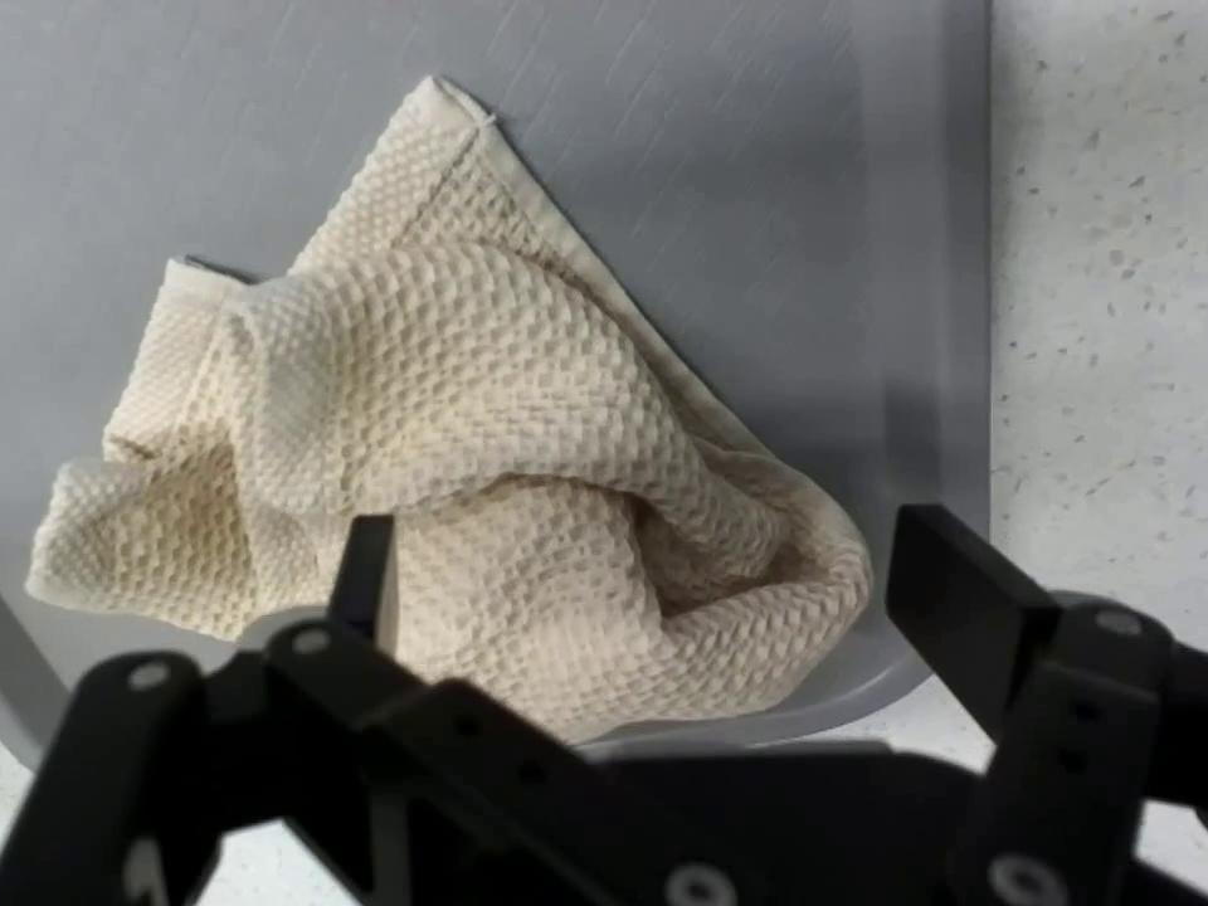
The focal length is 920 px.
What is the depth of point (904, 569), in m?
0.154
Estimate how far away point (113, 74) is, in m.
0.205
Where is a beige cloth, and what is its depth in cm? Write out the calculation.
Pixel: (438, 381)
Edge pixels: (179, 263), (599, 733)
Span in the image = √((599 − 179)² + (733 − 263)²) = 630 px
Real span ≈ 15.1 cm
Depth = focal length × real span / span in the image = 920 × 15.1 / 630 = 22.1 cm
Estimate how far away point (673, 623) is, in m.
0.205
